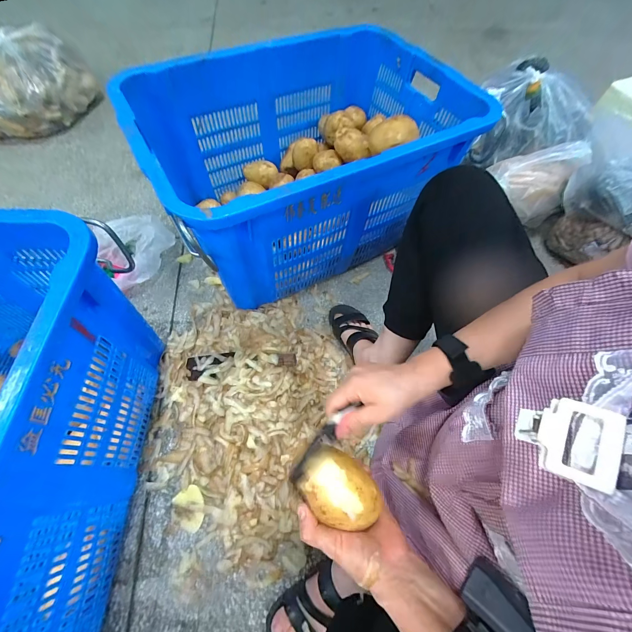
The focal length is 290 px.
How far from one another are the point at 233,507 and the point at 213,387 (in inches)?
8.89

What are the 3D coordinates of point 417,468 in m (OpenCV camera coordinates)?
(0.144, 0.216, 0.413)

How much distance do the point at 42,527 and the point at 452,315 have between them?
0.636 m

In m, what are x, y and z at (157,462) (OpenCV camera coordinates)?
(-0.309, 0.285, 0.568)

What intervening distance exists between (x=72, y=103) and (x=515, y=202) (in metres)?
1.396

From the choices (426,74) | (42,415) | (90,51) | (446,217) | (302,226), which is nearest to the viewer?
(42,415)

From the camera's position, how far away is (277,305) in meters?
0.748

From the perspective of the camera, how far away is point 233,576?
1.639ft

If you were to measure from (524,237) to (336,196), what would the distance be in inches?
12.06

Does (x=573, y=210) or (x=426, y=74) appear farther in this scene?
(x=573, y=210)

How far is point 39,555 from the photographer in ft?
1.064

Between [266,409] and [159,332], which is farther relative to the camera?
[159,332]

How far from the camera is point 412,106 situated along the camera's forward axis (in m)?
0.693

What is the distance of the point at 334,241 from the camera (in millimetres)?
635

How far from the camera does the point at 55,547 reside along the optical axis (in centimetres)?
34.4

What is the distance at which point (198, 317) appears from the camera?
72.4 cm

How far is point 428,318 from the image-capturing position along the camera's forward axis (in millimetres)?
528

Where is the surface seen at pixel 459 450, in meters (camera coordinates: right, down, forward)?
(0.147, 0.139, 0.299)

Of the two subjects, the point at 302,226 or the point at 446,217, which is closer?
the point at 446,217

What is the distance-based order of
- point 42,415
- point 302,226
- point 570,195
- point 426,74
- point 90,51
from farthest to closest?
point 90,51
point 570,195
point 426,74
point 302,226
point 42,415

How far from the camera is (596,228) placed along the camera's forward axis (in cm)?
72.8

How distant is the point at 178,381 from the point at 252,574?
383mm

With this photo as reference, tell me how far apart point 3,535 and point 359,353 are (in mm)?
539
